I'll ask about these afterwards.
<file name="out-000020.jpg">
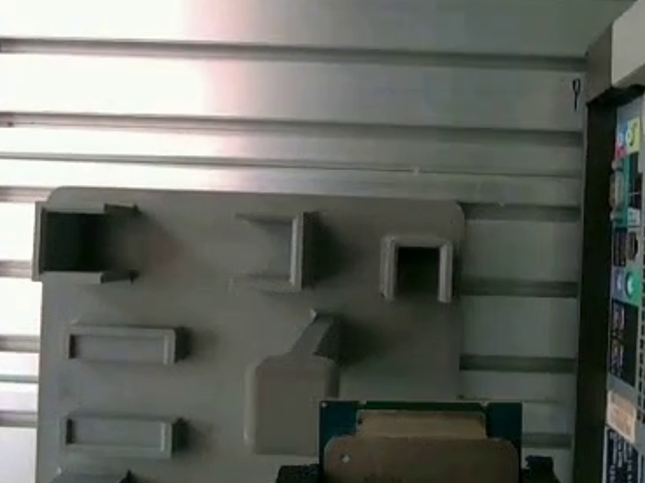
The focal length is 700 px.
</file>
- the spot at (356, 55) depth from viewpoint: 0.367 meters.
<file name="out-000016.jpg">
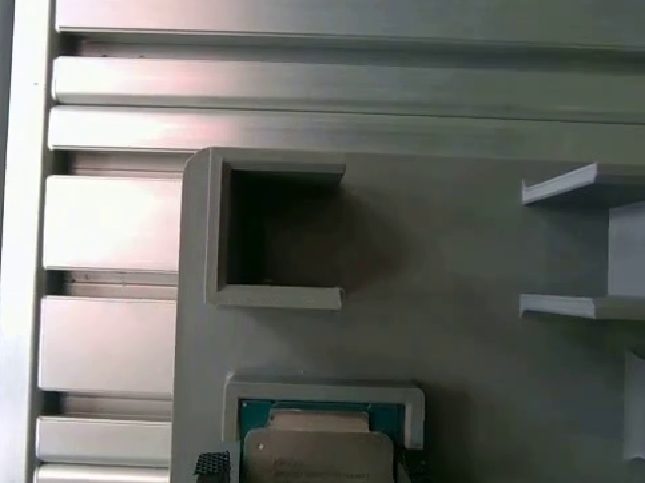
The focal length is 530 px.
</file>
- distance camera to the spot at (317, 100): 0.176 meters.
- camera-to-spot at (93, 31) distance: 0.171 meters.
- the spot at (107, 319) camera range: 0.167 meters.
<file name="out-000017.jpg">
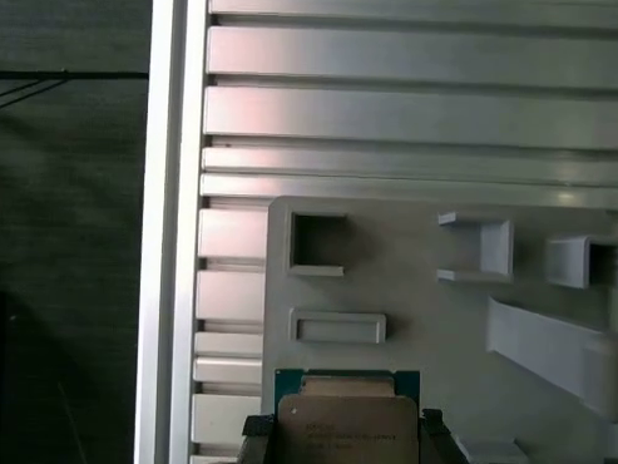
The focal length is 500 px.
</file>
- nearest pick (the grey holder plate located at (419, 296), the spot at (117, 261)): The grey holder plate located at (419, 296).
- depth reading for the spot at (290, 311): 0.312 meters.
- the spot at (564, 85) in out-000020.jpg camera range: 0.356 meters.
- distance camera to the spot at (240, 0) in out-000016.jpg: 0.175 meters.
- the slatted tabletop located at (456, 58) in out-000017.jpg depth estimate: 0.323 meters.
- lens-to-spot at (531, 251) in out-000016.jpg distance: 0.171 meters.
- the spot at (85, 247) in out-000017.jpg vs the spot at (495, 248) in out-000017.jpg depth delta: 0.900 meters.
